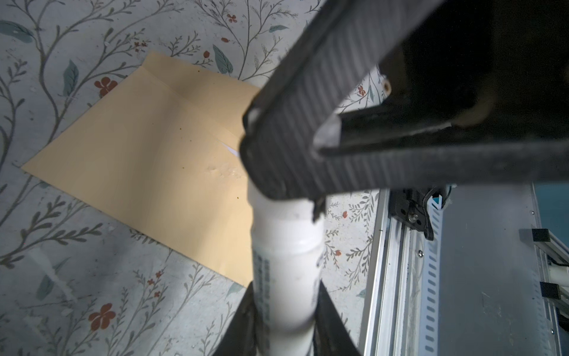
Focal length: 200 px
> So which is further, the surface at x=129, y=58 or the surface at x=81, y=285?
The surface at x=129, y=58
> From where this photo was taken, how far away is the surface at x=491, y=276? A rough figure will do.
About 14 inches
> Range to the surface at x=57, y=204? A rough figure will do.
About 5 inches
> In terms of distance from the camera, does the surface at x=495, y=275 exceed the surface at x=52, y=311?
Yes
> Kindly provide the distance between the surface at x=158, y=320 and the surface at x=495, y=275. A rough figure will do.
About 21 inches
